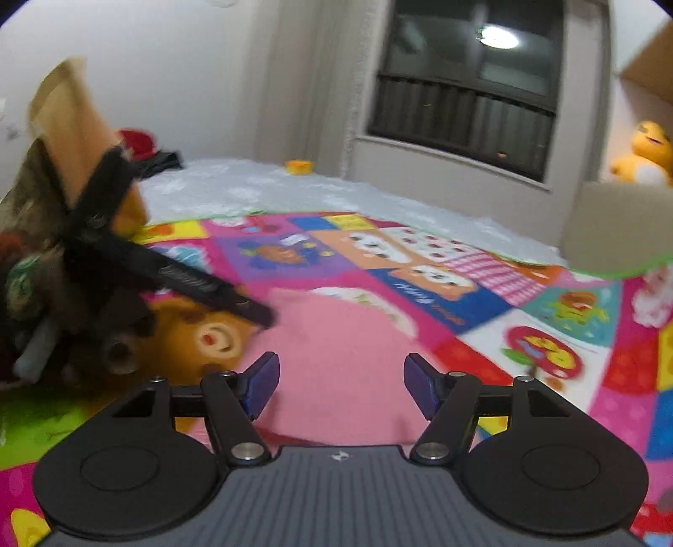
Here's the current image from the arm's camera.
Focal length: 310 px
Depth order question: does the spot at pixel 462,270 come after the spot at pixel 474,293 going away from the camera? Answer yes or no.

yes

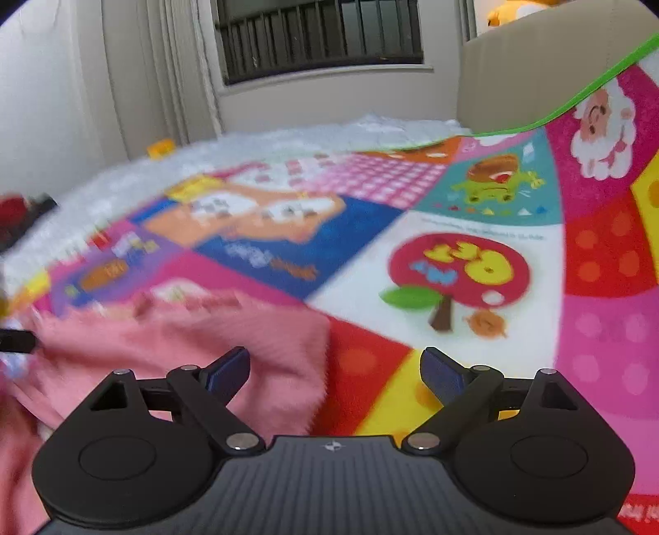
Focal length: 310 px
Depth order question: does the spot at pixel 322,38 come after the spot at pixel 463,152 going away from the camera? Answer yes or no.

yes

